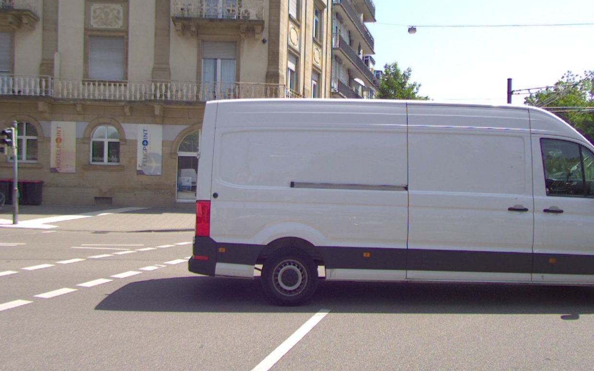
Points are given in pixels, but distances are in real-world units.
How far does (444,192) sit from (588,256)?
193cm

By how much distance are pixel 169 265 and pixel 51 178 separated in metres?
15.3

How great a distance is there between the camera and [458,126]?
20.1 ft

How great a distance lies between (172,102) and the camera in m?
20.5

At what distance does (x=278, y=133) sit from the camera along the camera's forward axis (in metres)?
6.02

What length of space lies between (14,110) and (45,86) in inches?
67.3

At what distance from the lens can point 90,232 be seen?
47.3 feet

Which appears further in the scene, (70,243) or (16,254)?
(70,243)

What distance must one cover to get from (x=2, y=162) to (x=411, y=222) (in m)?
20.7

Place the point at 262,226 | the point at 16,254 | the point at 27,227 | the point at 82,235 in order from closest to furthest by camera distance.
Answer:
1. the point at 262,226
2. the point at 16,254
3. the point at 82,235
4. the point at 27,227

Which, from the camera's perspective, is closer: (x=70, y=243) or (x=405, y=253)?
(x=405, y=253)

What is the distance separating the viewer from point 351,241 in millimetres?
5952

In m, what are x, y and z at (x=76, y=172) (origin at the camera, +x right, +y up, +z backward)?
(-9.88, 0.56, -21.03)

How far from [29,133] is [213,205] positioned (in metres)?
24.0

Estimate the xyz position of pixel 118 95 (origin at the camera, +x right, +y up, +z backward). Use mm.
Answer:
(-7976, 3868, -21029)

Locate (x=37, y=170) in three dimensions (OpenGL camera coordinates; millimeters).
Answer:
(-11580, 658, -20861)

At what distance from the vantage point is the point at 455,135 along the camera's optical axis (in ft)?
20.1

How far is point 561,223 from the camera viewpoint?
20.0 ft

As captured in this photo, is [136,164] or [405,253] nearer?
[405,253]

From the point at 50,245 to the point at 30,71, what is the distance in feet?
42.9

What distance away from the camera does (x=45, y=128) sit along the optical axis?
2083 centimetres

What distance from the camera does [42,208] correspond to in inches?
769

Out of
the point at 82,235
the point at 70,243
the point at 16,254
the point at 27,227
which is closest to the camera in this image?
the point at 16,254
